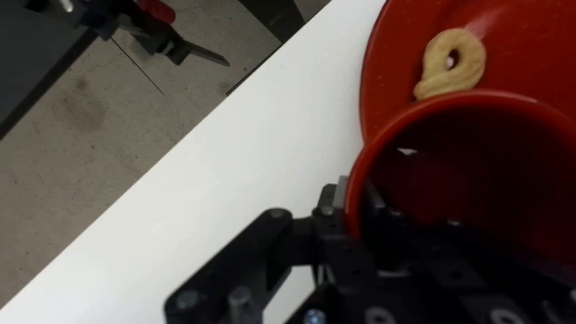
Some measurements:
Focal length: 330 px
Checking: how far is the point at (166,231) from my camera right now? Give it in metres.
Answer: 0.309 metres
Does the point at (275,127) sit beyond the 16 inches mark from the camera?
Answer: no
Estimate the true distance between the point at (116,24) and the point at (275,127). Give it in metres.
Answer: 0.138 metres
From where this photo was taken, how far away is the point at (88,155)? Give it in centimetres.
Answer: 145.7 centimetres
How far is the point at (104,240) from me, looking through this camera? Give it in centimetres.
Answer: 32.4 centimetres
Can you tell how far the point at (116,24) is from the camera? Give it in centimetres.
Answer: 23.9 centimetres
